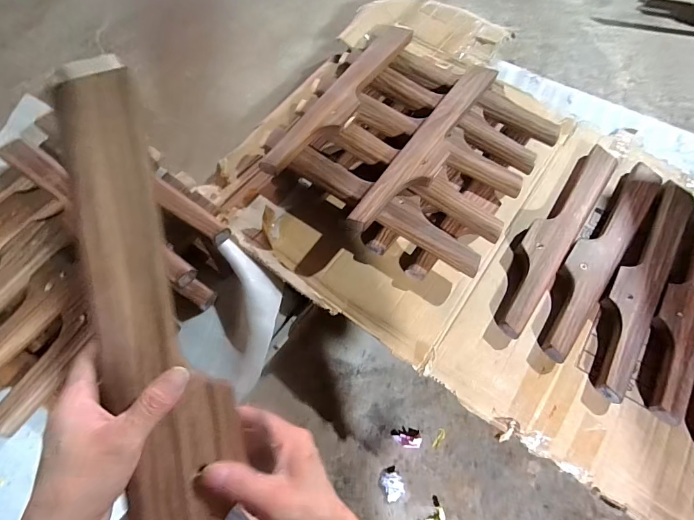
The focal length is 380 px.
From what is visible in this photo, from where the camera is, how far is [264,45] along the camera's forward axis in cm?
143.4

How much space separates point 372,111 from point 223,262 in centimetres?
50.6

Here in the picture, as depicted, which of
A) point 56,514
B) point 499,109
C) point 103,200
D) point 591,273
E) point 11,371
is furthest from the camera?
point 499,109

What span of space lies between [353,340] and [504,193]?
1.657ft

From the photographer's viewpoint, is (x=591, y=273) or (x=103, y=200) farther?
(x=591, y=273)

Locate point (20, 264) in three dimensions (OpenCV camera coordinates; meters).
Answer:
(-0.659, 0.008, 0.757)

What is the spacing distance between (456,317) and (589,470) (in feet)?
1.138

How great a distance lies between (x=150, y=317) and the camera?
0.306 meters

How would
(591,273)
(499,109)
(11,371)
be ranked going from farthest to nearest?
1. (499,109)
2. (591,273)
3. (11,371)

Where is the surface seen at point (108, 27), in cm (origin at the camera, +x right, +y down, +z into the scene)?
(-94.1, -91.9, 147.9)

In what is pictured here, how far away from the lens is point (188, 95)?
1.271 metres

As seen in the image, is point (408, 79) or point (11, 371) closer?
point (11, 371)

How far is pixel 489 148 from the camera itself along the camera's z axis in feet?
3.006

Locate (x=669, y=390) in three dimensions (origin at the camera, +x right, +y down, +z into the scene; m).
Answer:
(0.609, 0.247, 0.709)

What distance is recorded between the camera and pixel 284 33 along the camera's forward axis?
146.2 cm

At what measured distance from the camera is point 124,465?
26.0 centimetres

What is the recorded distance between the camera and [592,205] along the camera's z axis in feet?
2.983

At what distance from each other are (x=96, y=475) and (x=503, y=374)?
2.267 ft

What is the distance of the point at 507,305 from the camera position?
0.782m

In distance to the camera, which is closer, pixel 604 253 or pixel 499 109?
pixel 604 253

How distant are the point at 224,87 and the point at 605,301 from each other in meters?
1.303

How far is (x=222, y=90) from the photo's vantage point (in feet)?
4.278

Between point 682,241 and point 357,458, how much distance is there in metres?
0.886
